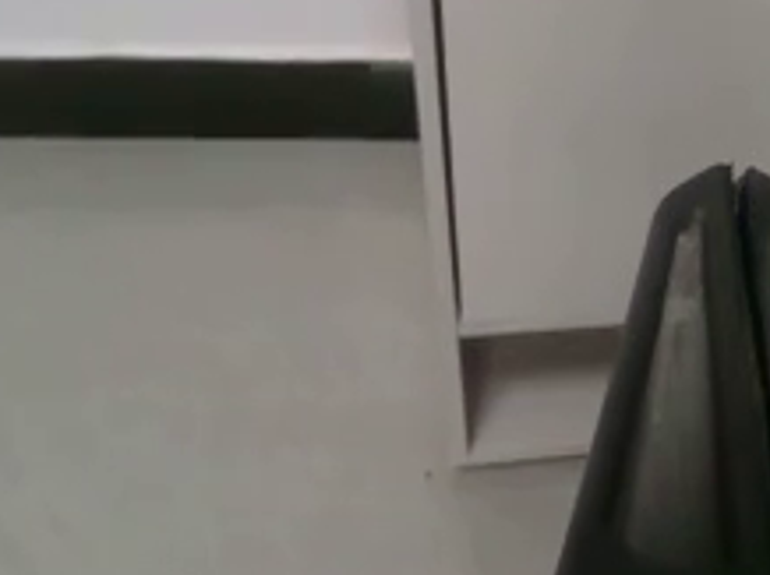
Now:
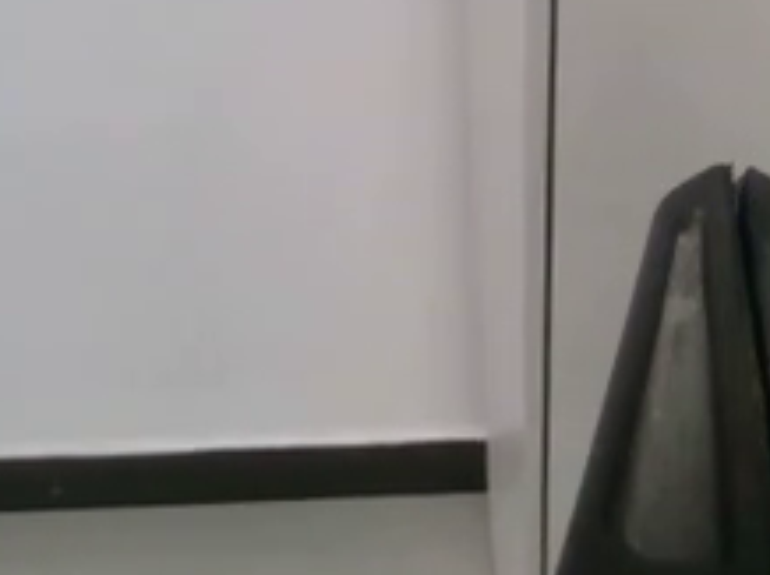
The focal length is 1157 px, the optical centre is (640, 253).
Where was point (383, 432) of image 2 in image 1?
[300, 48]
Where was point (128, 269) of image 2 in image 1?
out of view
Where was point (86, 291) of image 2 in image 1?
out of view
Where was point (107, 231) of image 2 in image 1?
out of view
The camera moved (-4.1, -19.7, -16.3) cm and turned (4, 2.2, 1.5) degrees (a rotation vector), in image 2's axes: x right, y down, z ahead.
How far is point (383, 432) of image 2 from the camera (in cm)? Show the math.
Same point in image 1: (300, 48)
Lens distortion: small
Corrected for the turn = (300, 48) rotated by (-4, -2.2, -1.5) degrees = (250, 138)
Parallax in y = 138 - 432 = -294 px
Pixels from centre = 138 - 253 = -115 px
Depth = (focal length * move down - pixels from centre * move ahead) / parallax = (1157 * (-19.7) - (-115) * (-16.3)) / (-294) = (-22792.9 - 1874.5) / (-294) = -24667.4 / (-294) = 83.9 cm
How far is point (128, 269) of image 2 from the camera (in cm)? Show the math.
Same point in image 1: out of view, so can't triangulate
Depth ≈ 71.8 cm
